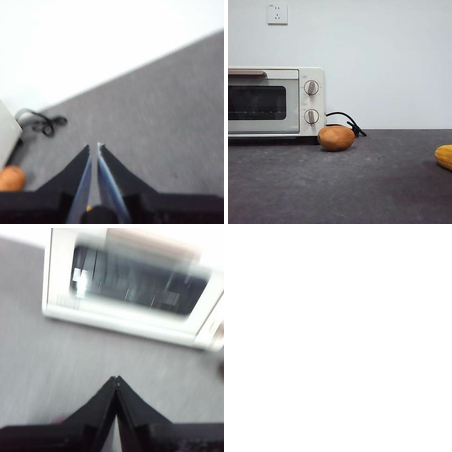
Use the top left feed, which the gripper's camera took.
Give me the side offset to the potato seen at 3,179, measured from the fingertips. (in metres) Left: 0.185 metres.
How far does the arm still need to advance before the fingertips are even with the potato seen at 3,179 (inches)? 9.5 inches.
